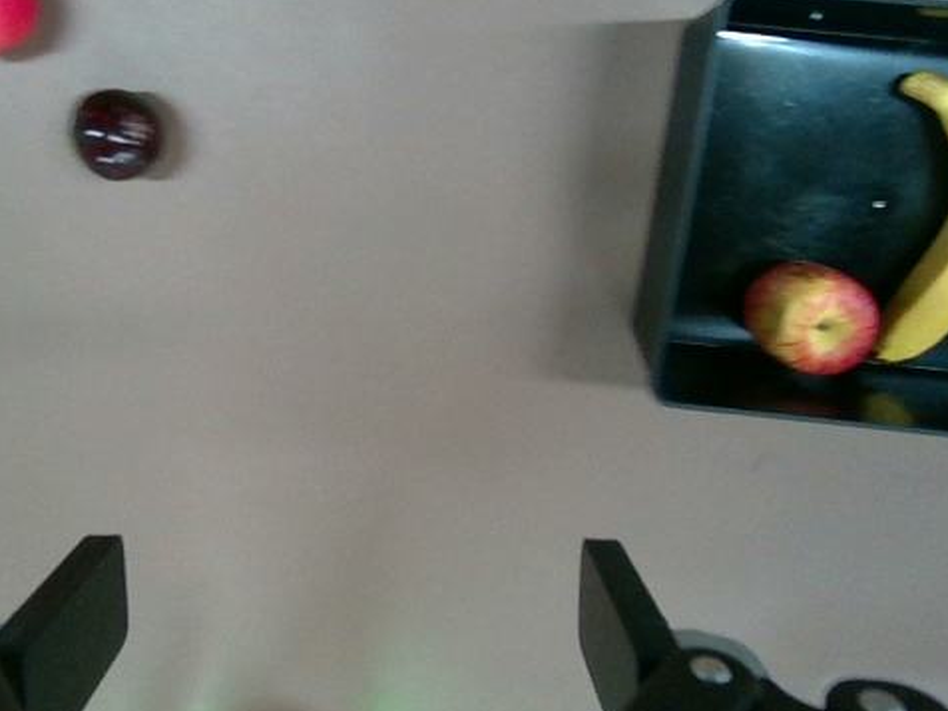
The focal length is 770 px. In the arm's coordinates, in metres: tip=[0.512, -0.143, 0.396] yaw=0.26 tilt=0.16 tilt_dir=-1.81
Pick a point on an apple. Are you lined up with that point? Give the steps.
Apple: at (813, 317)
Where the gripper would land: (428, 248)
Offset right in the picture: about 0.244 m
Offset up in the picture: about -0.033 m
Picture right, in the arm's axes = (cos(yaw), sin(yaw)) = (cos(0.26), sin(0.26)) = (0.966, 0.257)
Picture up, in the arm's axes = (-sin(yaw), cos(yaw)) = (-0.257, 0.966)
Move = offset right * picture right + offset up * picture up = 0.244 * (0.966, 0.257) + (-0.033) * (-0.257, 0.966) = (0.244, 0.031) m
Goal = tip + move = (0.512, -0.143) + (0.244, 0.031) = (0.756, -0.112) m
Length of the move = sqrt(0.244^2 + 0.031^2) = 0.246 m
Lined up (within 0.02 m)? 0.246 >= 0.02, so no
